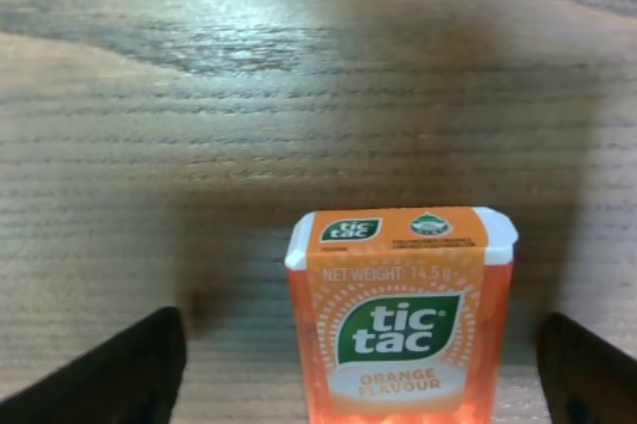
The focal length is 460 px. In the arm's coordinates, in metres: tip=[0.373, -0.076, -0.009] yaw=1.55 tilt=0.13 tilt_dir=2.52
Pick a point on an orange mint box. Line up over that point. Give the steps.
Orange mint box: pixel (396, 326)
Where the gripper would land: (353, 340)
Offset right in the picture: about 0.008 m
Offset up in the picture: about 0.018 m
Picture right, in the arm's axes = (cos(yaw), sin(yaw)) = (cos(1.55), sin(1.55)) = (0.021, 1.000)
Picture up, in the arm's axes = (-sin(yaw), cos(yaw)) = (-1.000, 0.021)
Move = offset right * picture right + offset up * picture up = 0.008 * (0.021, 1.000) + 0.018 * (-1.000, 0.021) = (-0.018, 0.008) m
Target = tip + move = (0.373, -0.076) + (-0.018, 0.008) = (0.355, -0.068) m
Length of the move = sqrt((-0.018)^2 + 0.008^2) = 0.01970 m
Lined up already (within 0.02 m)? 0.01970 < 0.02, so yes
